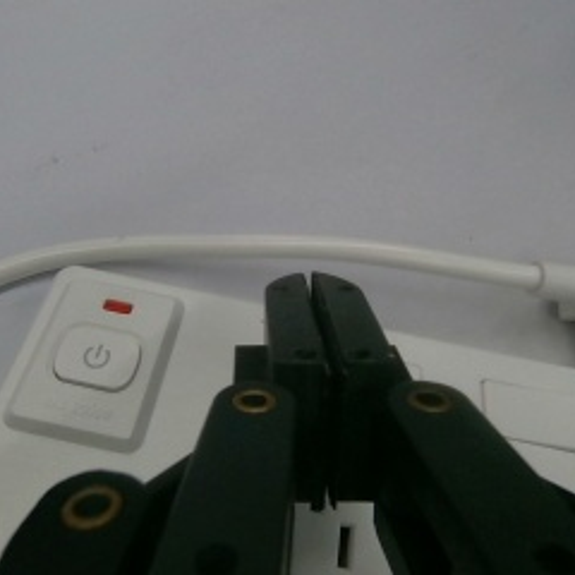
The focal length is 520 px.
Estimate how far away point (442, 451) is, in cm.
6.1
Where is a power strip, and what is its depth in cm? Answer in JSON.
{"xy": [106, 413], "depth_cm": 10.8}
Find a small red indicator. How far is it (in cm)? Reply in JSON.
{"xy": [113, 305], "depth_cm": 12.2}
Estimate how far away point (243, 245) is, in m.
0.149
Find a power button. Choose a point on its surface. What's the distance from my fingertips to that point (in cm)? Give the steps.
Where the fingertips would meet: at (298, 322), depth ≈ 11.4 cm
Power button: at (97, 360), depth ≈ 11.4 cm
Ahead = object depth - fingertip depth = 11.4 - 11.4 = 0.0 cm
Right of the fingertips ≈ -4.4 cm
Down from the fingertips ≈ 0.8 cm
Straight-line distance = √(ahead² + right² + down²) = √(0.0² + (-4.4)² + 0.8²) = 4.5 cm
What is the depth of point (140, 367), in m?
0.115
